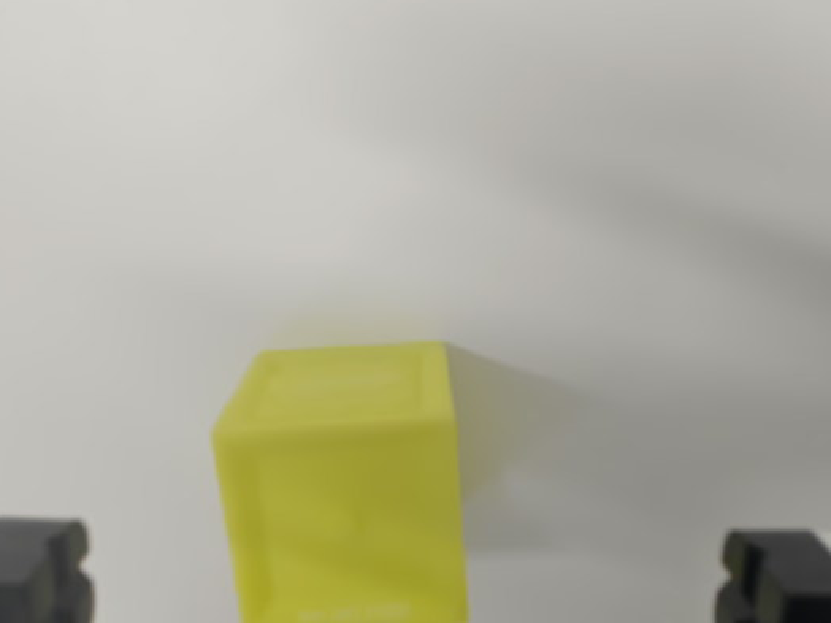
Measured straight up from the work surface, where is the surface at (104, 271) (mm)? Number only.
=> 0
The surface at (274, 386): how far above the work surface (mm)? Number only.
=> 26
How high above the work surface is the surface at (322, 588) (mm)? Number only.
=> 50
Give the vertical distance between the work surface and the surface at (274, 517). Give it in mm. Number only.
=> 50
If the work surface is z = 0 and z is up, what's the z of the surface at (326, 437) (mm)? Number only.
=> 51
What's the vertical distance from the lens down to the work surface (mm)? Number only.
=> 218
